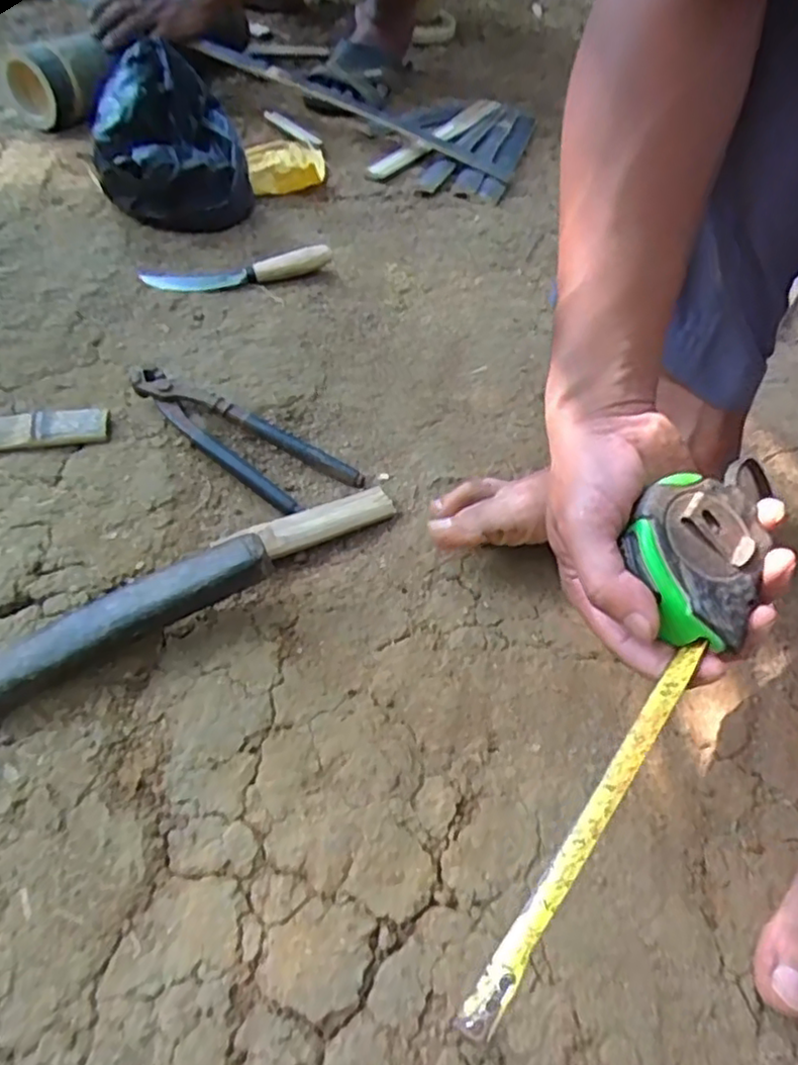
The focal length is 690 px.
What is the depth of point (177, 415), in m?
0.57
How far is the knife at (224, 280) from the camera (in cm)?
74.4
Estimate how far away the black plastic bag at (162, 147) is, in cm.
78.7
